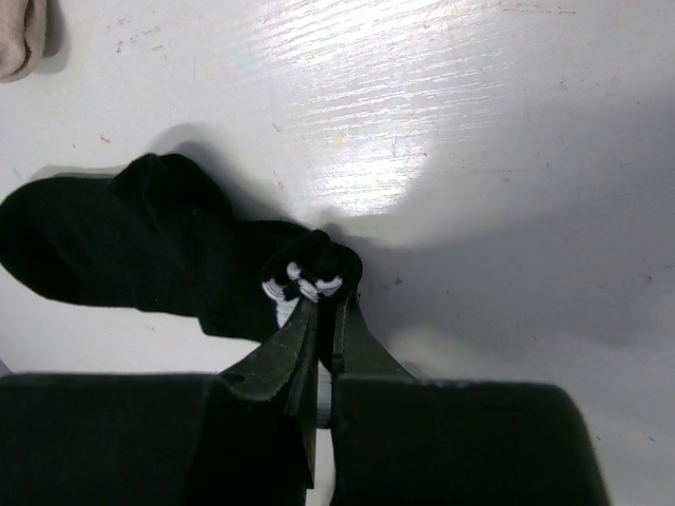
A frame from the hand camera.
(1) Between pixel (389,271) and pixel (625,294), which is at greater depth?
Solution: pixel (389,271)
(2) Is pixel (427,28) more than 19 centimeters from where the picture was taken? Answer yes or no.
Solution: no
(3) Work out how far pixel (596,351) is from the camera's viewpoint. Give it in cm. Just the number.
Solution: 12.6
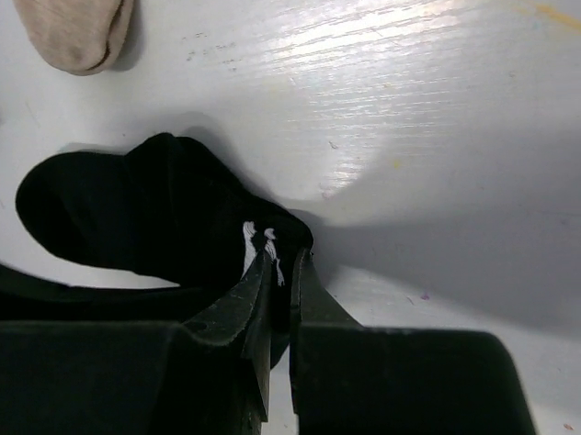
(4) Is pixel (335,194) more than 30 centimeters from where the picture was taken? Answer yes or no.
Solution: no
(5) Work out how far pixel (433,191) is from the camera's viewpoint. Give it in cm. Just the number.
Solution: 11.8
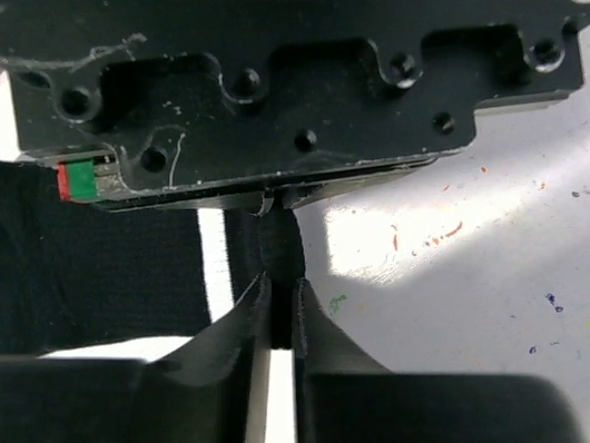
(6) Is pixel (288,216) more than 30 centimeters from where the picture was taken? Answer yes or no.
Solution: no
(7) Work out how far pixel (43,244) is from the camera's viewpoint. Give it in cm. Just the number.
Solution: 18.6
